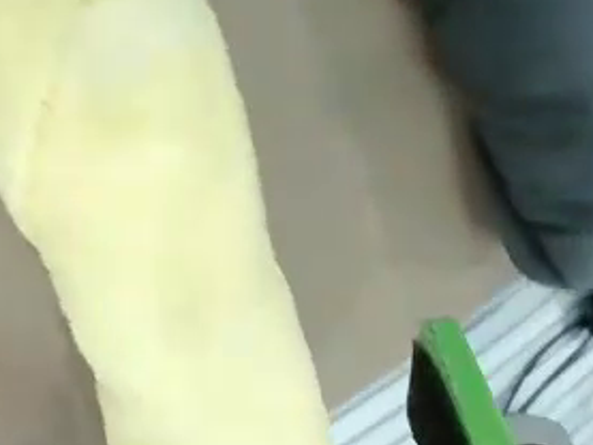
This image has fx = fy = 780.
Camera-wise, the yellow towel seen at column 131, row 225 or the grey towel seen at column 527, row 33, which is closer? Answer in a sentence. Measured from the camera, the closer of the yellow towel seen at column 131, row 225 and the grey towel seen at column 527, row 33 is the yellow towel.
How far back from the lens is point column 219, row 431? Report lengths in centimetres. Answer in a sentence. The camera sees point column 219, row 431 at a depth of 24.6 centimeters.
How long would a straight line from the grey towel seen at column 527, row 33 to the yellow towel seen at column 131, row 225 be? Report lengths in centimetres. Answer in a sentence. From the grey towel seen at column 527, row 33 to the yellow towel seen at column 131, row 225 it is 16.0 centimeters.
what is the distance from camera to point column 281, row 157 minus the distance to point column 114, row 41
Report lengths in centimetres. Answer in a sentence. In this image, point column 281, row 157 is behind point column 114, row 41 by roughly 11.3 centimeters.
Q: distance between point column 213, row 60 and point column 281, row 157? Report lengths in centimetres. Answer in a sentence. The segment joining point column 213, row 60 and point column 281, row 157 has a length of 9.6 centimeters.
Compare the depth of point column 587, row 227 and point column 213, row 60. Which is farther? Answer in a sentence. Of point column 587, row 227 and point column 213, row 60, the one with the larger depth is point column 587, row 227.
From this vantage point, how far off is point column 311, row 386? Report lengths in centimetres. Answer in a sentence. Point column 311, row 386 lies at roughly 26.7 centimeters from the camera.
